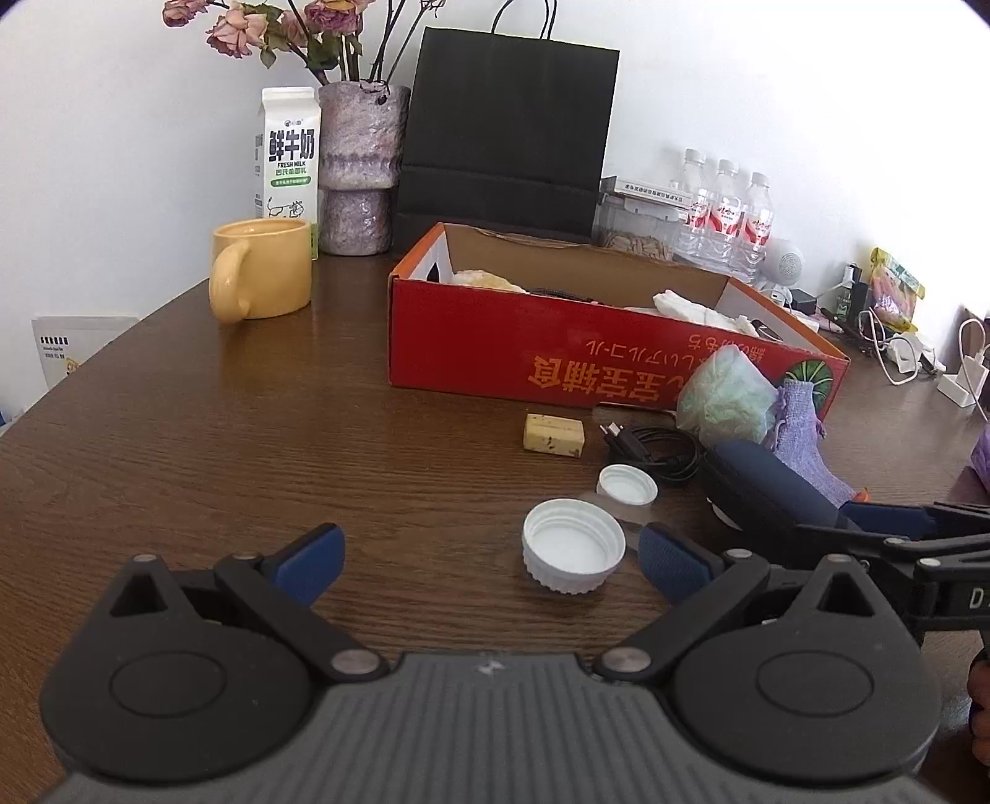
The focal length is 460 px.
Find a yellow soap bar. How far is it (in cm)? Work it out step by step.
Pixel: (553, 434)
Edge pixels: (523, 431), (585, 440)
Span in pixels = sqrt((585 - 523)^2 + (440 - 431)^2) = 63 px
Actual span ≈ 3.3 cm
Depth = focal length * actual span / span in pixels = 460 * 3.3 / 63 = 24.1 cm
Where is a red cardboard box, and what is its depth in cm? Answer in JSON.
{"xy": [557, 352], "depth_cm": 26.7}
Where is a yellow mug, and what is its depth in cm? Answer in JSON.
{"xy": [260, 268], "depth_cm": 33.6}
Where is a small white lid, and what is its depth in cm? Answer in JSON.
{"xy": [627, 485], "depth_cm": 21.6}
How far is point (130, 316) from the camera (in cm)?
69.9
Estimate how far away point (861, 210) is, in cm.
60.9
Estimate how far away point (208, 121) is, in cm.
53.6
